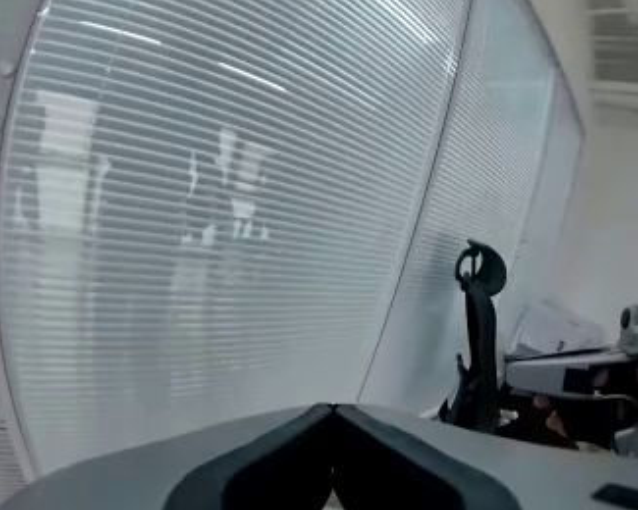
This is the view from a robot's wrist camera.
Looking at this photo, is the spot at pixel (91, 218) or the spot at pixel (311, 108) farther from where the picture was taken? spot at pixel (311, 108)
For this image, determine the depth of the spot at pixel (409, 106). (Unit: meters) 0.824
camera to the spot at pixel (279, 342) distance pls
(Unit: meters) 0.805
